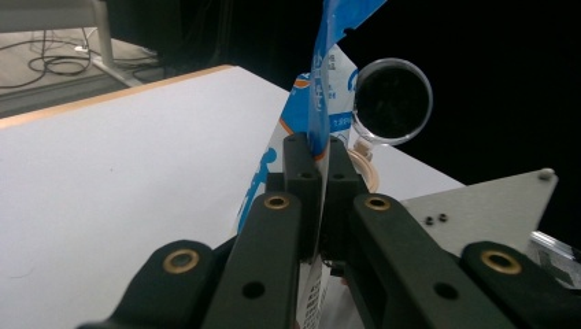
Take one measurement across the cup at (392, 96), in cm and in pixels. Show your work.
Real size: about 7.9 cm
Edges: (392, 58), (392, 144)
Apparent size = 144 - 58 = 86 px
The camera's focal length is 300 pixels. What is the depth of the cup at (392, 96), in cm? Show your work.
Depth = focal length * real size / apparent size = 300 * 7.9 / 86 = 27.6 cm
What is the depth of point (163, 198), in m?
0.313
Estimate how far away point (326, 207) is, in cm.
8.7
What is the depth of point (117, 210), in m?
0.288
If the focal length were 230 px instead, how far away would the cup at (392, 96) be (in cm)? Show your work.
Depth = focal length * real size / apparent size = 230 * 7.9 / 86 = 21.1 cm
